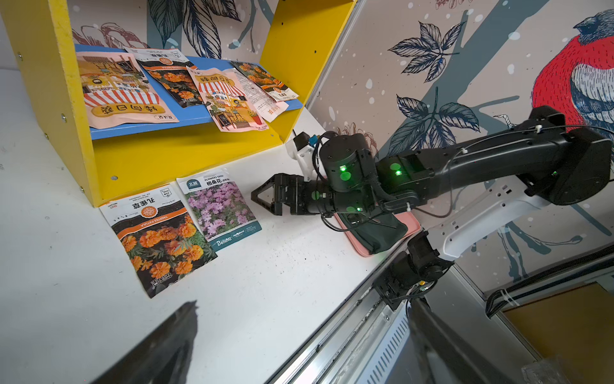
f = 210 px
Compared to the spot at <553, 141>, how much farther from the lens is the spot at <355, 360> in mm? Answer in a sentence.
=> I'd say 116 millimetres.
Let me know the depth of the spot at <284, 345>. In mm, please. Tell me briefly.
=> 356 millimetres, roughly.
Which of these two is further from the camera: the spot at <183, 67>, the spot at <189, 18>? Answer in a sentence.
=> It's the spot at <189, 18>.
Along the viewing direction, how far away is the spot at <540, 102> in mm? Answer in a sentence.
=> It's 565 millimetres away.
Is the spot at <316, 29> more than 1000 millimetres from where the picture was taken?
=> Nope.
